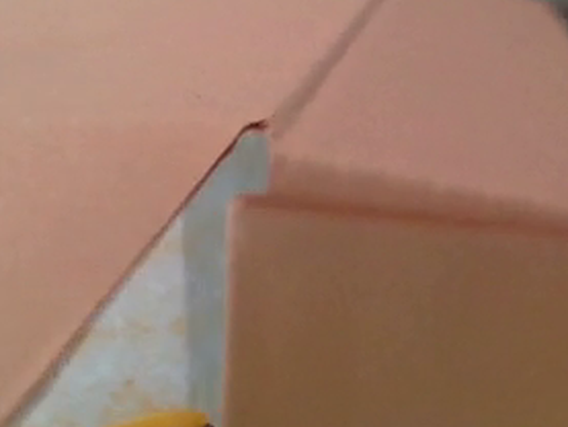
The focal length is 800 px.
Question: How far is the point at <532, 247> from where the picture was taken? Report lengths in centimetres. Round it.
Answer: Around 7 centimetres.

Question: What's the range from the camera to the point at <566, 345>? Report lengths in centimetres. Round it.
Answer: Around 7 centimetres.

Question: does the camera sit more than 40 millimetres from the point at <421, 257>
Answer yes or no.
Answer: Yes.

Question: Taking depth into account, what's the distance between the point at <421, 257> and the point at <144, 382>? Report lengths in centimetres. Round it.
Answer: Around 67 centimetres.

